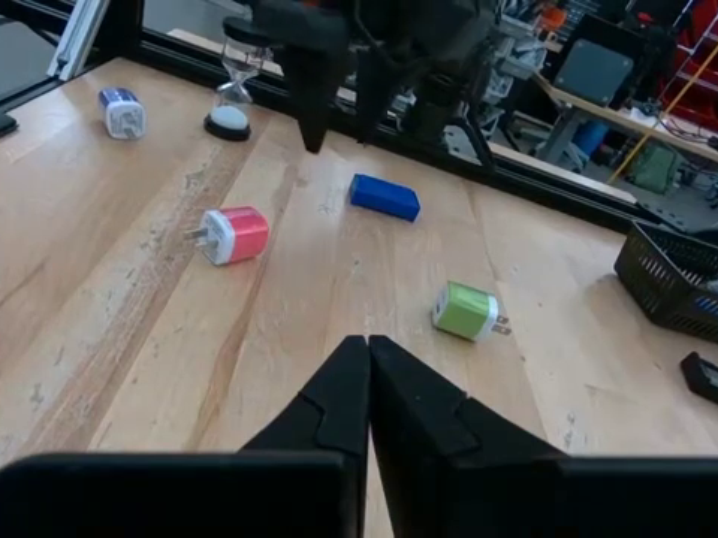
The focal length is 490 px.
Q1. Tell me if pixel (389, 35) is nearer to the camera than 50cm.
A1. Yep.

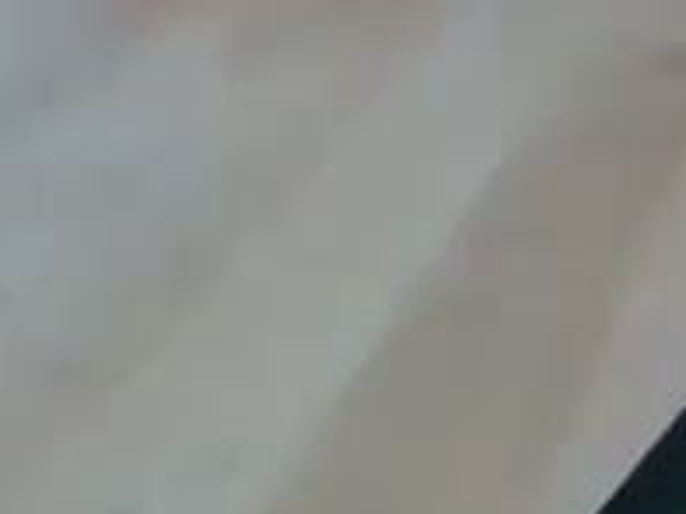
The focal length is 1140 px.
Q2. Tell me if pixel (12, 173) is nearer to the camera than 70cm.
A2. Yep.

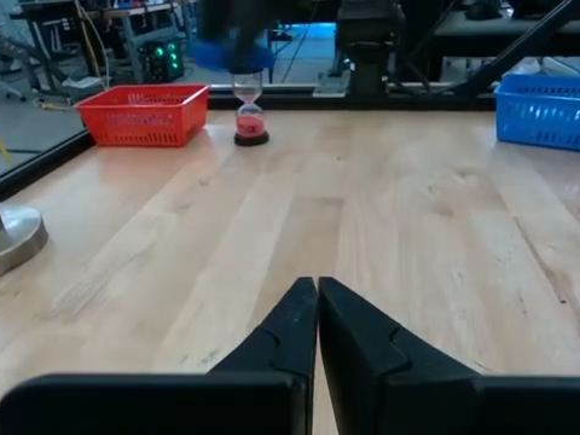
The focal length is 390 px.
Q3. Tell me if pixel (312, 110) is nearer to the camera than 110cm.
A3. Yep.

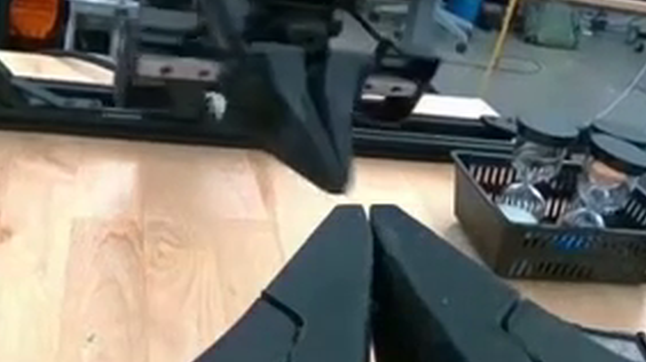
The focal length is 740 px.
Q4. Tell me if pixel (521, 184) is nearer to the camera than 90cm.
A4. Yep.

